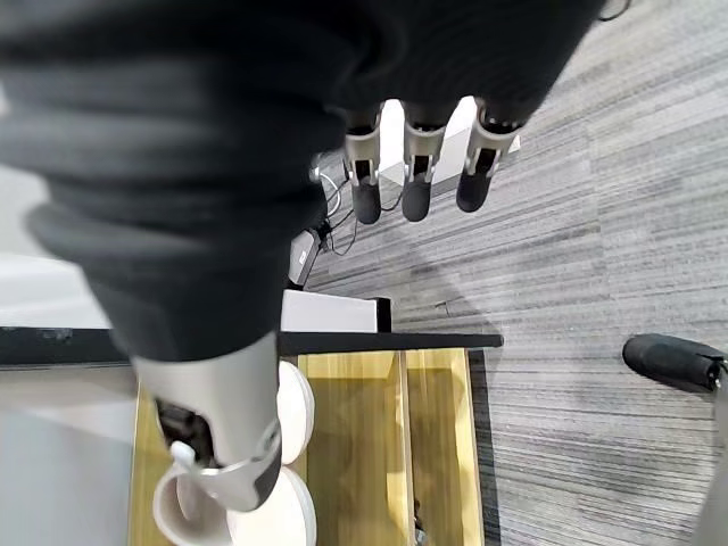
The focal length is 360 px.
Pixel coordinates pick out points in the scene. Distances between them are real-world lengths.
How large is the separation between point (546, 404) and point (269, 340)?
26.85 inches

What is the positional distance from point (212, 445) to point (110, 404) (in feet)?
1.519

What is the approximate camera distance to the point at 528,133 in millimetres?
681

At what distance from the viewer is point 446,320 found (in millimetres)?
763

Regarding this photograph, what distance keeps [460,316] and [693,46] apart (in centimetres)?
55.5

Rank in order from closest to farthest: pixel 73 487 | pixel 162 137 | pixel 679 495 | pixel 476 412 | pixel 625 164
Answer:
1. pixel 162 137
2. pixel 73 487
3. pixel 679 495
4. pixel 625 164
5. pixel 476 412

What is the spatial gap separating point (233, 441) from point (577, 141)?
752mm

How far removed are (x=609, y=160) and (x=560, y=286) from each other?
0.215 metres

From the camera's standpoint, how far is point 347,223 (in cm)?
102.4

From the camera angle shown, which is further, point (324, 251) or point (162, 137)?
point (324, 251)

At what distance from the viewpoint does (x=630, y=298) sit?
0.551m

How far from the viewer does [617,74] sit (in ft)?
1.934

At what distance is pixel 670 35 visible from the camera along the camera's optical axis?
54.3 centimetres

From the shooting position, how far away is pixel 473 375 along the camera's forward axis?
0.713 m

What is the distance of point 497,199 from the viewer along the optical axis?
70.9 cm

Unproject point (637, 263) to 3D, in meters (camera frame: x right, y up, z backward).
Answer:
(0.443, 0.043, -0.549)

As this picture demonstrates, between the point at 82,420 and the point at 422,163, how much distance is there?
0.465 m

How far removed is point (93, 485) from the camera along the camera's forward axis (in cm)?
40.5

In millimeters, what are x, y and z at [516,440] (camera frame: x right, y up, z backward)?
(304, -268, -645)

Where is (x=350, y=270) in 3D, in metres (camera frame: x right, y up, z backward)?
(0.010, 0.058, -0.993)

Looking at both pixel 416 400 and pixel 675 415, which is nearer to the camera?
pixel 675 415

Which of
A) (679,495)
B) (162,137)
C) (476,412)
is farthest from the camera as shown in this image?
(476,412)

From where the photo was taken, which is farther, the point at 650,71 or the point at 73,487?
the point at 650,71
